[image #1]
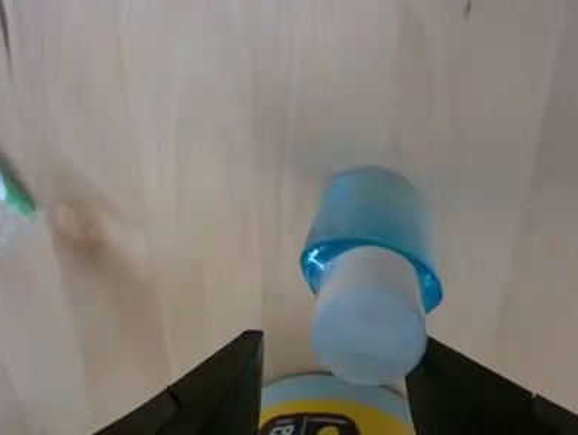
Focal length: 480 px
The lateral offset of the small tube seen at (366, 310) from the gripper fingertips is 0.4 centimeters right.
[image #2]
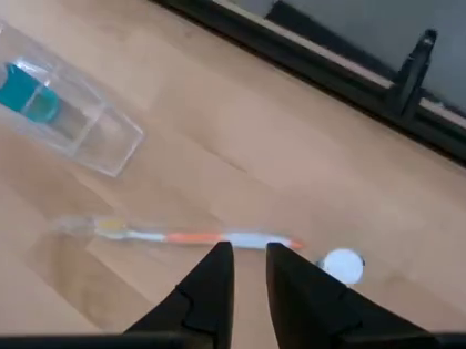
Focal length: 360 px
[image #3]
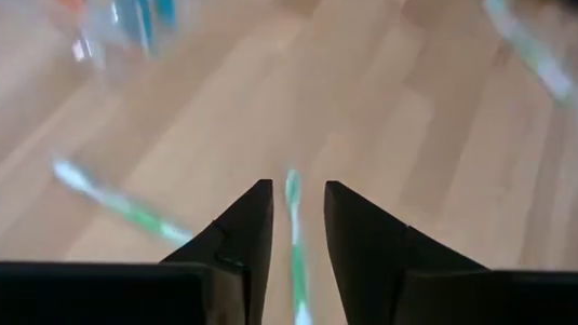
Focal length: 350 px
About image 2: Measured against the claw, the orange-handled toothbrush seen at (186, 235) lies left.
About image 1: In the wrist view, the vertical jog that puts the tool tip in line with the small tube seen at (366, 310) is 1.7 centimeters up.
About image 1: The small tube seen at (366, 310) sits 9.0 centimeters from the camera.
